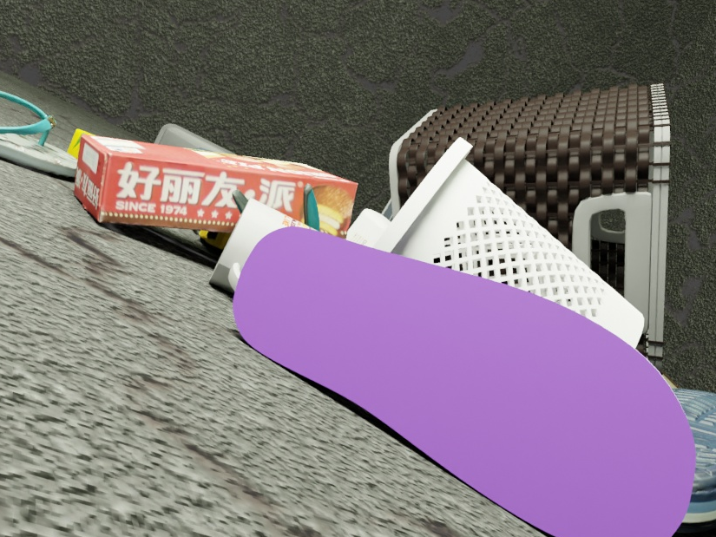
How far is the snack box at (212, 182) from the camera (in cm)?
72.7
